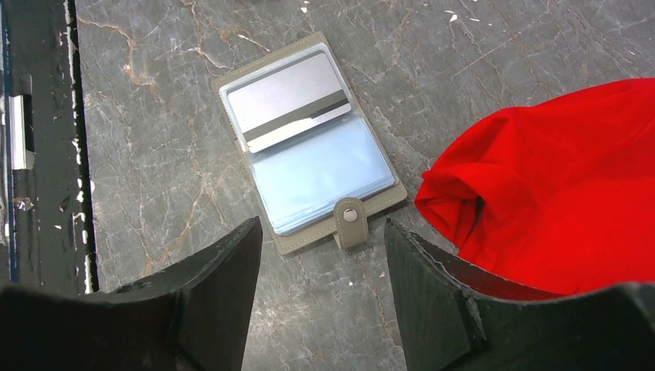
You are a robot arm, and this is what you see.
Q: Distance to pixel 363,280 exceeds distance to pixel 401,308 by how much (m)? Answer in JSON.
A: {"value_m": 0.127}
